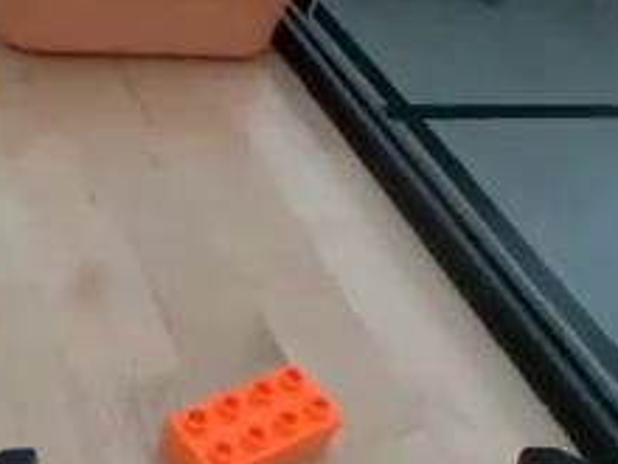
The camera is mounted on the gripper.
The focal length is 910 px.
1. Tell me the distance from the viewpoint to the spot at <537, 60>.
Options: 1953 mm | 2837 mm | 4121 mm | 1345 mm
2837 mm
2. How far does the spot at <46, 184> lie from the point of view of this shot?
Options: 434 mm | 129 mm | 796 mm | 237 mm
434 mm
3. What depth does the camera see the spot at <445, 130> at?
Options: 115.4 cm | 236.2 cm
236.2 cm
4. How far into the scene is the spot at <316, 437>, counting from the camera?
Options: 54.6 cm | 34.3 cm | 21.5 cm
34.3 cm
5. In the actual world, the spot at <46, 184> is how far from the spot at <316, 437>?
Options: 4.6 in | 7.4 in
7.4 in
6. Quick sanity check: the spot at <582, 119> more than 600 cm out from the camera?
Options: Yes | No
No
